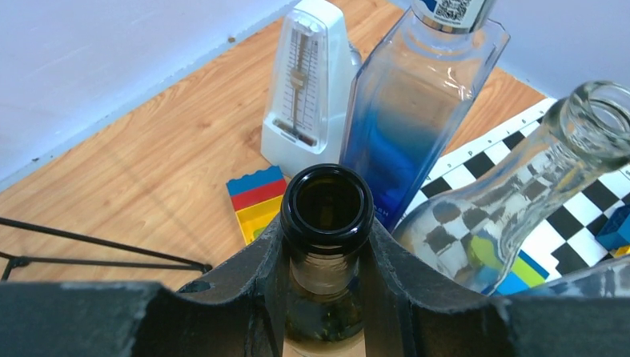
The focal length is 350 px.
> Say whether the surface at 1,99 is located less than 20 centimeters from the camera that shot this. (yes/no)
No.
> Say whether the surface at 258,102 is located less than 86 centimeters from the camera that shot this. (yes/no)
Yes.
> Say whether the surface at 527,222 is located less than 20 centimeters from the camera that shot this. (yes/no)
Yes.
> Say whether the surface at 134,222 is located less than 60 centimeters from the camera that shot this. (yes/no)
Yes.
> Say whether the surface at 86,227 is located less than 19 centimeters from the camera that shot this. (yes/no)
No.
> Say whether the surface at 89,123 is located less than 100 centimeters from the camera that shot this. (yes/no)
Yes.
